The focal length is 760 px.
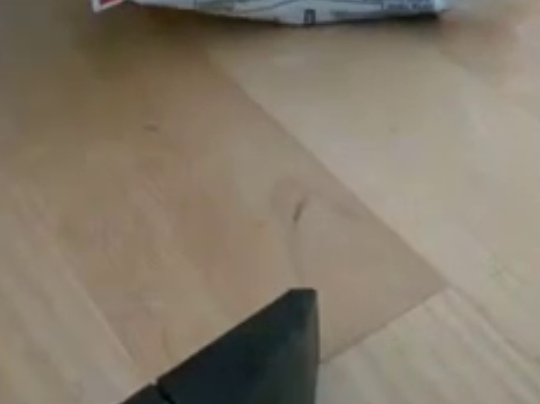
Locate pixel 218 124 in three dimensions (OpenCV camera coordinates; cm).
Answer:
(-0.9, -1.4, 14.4)

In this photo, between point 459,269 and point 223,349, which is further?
point 459,269

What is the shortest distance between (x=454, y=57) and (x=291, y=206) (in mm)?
58

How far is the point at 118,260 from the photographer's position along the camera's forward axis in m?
0.120

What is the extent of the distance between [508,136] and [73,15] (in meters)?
0.095

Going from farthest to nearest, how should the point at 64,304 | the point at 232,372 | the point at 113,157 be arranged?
the point at 113,157 → the point at 64,304 → the point at 232,372

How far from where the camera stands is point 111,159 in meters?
0.137

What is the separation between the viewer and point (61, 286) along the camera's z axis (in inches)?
4.59

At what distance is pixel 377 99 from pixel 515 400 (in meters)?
0.069

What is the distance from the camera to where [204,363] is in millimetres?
84

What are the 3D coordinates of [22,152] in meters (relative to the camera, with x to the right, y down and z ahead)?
(-0.041, -0.008, 0.138)

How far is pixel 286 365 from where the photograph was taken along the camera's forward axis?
0.087 m

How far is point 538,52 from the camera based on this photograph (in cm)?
16.4

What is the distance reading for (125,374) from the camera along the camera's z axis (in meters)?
0.105

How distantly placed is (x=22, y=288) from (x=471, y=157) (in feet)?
0.255

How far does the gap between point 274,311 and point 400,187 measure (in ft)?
0.139

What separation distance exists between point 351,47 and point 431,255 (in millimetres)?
60

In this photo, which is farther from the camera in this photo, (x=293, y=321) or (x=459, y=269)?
(x=459, y=269)

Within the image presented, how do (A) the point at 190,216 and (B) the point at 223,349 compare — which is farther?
(A) the point at 190,216

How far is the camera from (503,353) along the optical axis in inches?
4.22

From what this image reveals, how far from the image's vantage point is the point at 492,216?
0.127m

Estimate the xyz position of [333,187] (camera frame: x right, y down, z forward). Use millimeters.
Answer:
(11, -2, 132)

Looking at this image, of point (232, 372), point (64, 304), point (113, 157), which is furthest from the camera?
point (113, 157)
